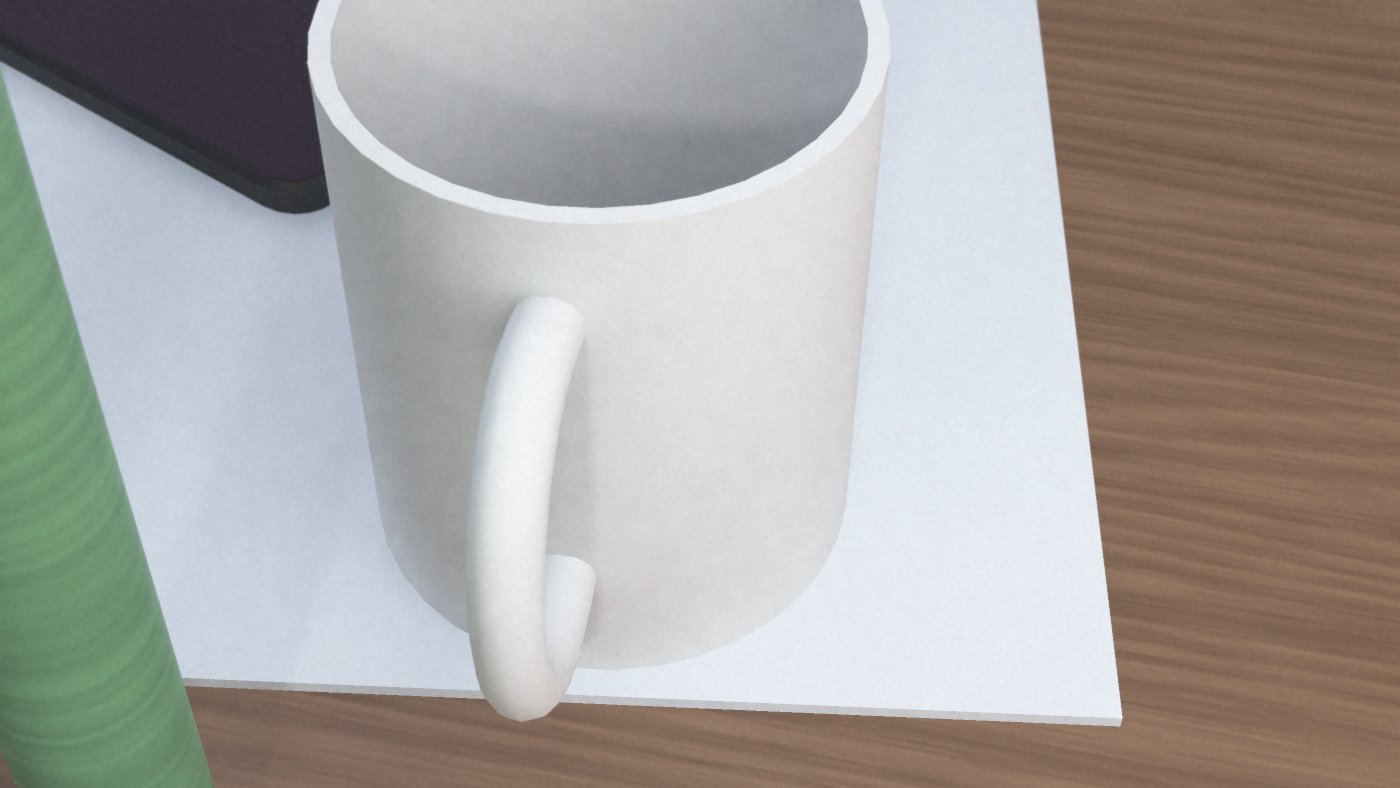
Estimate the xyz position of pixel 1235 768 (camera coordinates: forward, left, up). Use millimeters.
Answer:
(308, -82, -57)

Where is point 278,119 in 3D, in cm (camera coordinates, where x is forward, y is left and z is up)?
(39.7, 8.3, 5.4)

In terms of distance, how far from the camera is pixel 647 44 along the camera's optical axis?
0.323 m

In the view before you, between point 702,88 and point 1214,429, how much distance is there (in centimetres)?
11.1

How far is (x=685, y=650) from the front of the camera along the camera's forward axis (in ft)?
1.038

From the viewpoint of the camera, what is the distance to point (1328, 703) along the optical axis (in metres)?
0.317

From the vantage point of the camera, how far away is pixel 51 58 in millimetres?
409

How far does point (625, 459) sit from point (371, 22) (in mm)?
74

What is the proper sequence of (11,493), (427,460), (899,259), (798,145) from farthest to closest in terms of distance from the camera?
(899,259) → (798,145) → (427,460) → (11,493)

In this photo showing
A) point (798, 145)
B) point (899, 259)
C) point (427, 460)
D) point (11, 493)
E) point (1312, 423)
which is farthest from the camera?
point (899, 259)

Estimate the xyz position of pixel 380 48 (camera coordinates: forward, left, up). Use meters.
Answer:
(0.297, 0.047, 0.051)

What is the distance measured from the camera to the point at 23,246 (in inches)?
7.84

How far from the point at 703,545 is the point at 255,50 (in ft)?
0.565

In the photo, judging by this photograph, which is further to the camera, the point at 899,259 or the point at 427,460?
the point at 899,259

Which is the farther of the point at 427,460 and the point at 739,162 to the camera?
the point at 739,162

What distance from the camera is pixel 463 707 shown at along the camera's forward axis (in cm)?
31.4

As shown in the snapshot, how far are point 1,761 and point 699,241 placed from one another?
140mm

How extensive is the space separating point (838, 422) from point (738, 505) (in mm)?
23

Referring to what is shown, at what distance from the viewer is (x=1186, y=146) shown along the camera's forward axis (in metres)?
0.411

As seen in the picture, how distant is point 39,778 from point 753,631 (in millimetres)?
115

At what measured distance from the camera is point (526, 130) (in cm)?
33.2

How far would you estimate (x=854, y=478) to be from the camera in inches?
13.58

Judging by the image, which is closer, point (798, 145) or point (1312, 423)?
point (798, 145)
